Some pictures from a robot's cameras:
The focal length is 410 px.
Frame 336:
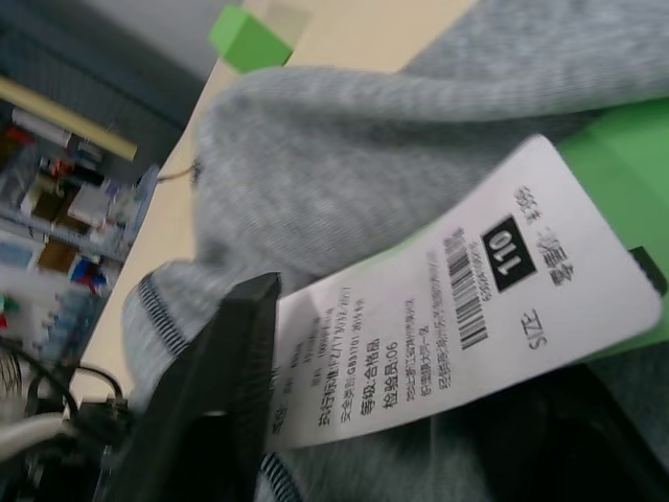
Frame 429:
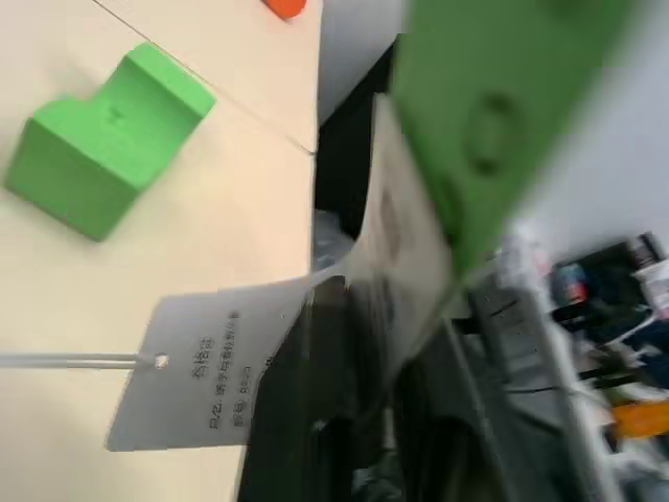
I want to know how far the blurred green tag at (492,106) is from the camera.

It's about 5 cm away.

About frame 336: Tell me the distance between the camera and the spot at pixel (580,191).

It's 6 cm away.

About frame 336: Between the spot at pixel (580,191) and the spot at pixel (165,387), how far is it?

It's about 7 cm.

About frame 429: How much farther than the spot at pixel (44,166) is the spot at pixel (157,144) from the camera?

Looks like 4 cm.

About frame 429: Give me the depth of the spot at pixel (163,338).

Its depth is about 11 cm.

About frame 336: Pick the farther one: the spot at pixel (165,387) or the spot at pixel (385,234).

I think the spot at pixel (385,234).

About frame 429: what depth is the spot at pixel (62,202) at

21 cm or so.

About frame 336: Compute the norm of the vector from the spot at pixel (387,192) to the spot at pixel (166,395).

That's roughly 8 cm.

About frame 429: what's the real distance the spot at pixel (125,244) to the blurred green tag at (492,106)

Best guess: 23 cm.

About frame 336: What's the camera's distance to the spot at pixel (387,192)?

It's 12 cm away.

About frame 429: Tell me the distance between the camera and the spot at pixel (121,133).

Its depth is about 22 cm.

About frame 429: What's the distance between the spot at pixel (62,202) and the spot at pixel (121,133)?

Somewhere around 5 cm.

